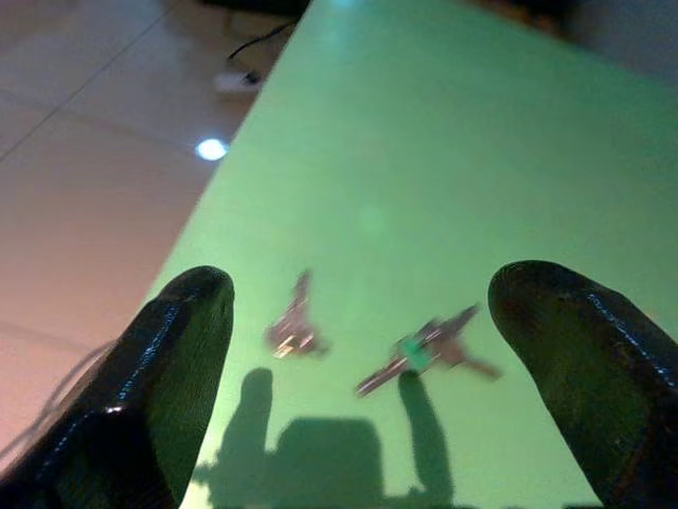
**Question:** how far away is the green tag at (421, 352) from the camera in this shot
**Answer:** 8.5 in

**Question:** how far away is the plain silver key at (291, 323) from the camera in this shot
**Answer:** 8.4 in

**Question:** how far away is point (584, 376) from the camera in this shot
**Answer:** 2.9 in

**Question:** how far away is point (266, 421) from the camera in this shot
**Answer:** 7.3 in

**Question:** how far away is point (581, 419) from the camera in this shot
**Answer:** 3.0 in

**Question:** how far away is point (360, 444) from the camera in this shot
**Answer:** 7.4 in

